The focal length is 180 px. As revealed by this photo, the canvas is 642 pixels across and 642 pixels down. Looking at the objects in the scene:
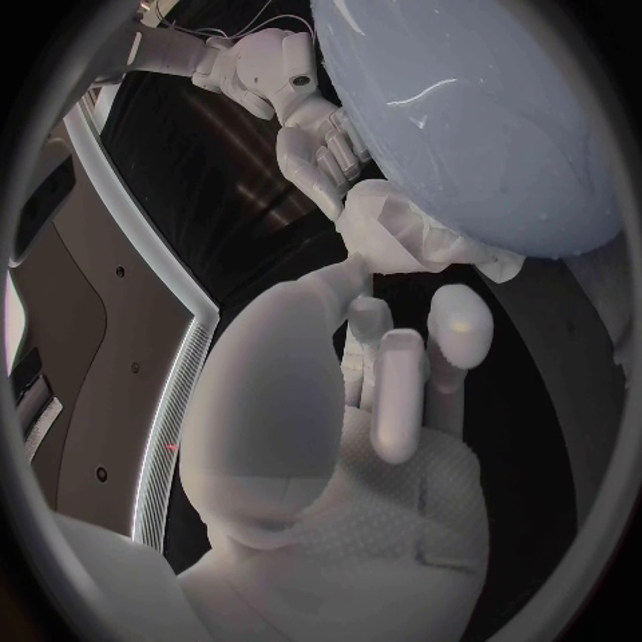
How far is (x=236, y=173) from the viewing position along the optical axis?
0.852 m

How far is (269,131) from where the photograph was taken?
731 millimetres

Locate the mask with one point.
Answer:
(400, 237)

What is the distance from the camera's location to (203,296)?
138.3 centimetres

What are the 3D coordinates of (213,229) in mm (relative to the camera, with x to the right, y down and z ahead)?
(-755, -509, 1064)

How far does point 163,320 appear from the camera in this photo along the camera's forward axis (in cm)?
101.7

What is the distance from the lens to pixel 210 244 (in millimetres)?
1134

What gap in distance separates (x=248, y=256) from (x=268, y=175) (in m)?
0.502

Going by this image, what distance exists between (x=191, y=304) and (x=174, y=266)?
282 mm

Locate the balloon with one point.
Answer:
[470,122]

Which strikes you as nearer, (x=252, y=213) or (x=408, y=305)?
(x=408, y=305)

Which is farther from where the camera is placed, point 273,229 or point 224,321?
point 224,321

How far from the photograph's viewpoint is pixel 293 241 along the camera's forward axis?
1.173 m

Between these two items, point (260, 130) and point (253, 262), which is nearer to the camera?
point (260, 130)

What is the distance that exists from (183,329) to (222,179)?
3.047 feet

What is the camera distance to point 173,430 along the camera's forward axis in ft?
3.151

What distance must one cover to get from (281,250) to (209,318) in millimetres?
831

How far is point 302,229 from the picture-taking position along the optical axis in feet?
3.667

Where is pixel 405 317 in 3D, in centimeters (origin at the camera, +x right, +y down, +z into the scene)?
(30.2, -1.1, 62.5)
